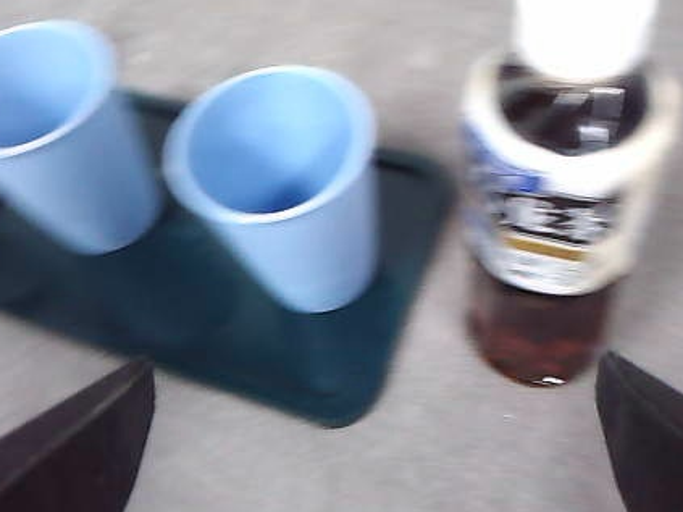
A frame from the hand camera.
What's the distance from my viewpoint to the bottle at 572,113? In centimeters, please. About 20.4cm
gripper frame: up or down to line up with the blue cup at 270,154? Down
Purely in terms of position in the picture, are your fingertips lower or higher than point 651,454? Higher
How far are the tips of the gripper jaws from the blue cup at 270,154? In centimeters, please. About 25.0cm
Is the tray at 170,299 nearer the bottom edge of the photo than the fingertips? No
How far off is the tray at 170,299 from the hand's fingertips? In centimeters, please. About 29.0cm
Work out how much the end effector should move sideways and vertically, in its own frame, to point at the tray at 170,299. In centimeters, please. 11.0cm left, 11.7cm down
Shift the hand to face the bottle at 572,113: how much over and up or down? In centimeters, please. 5.5cm right, 2.2cm up
